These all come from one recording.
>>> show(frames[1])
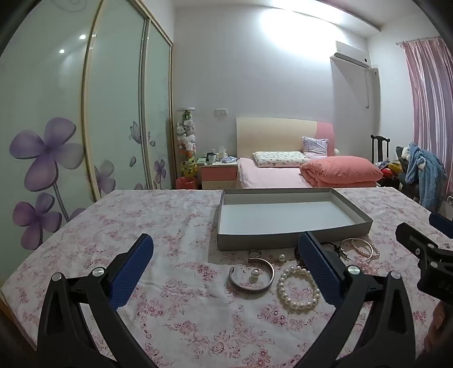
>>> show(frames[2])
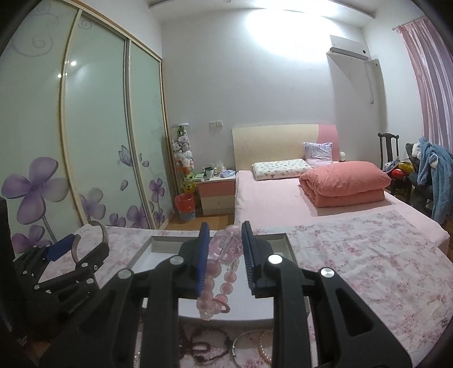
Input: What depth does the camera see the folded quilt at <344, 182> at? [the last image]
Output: 3.3 ft or so.
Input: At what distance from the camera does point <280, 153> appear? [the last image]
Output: 6.9 ft or so.
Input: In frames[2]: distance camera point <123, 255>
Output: 1.2 ft or so.
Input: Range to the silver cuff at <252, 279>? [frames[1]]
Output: Somewhere near 0.7 ft.
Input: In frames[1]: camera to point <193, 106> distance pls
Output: Point <193, 106> sits about 7.1 ft away.
